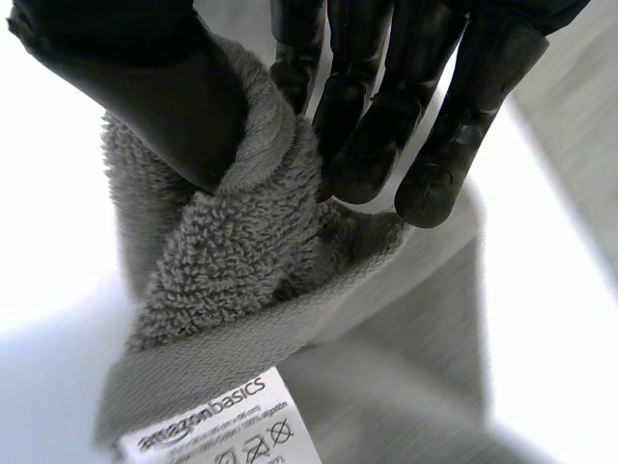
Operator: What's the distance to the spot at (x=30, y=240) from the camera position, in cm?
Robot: Approximately 28.7 cm
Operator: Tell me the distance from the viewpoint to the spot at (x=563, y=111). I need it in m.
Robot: Approximately 0.534 m
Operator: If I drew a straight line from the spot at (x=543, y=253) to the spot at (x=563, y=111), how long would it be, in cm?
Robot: Approximately 22.4 cm
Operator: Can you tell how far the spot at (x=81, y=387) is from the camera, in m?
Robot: Approximately 0.275 m
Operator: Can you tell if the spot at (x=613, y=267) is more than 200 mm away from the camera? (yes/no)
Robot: Yes
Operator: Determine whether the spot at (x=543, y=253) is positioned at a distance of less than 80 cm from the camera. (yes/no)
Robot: Yes
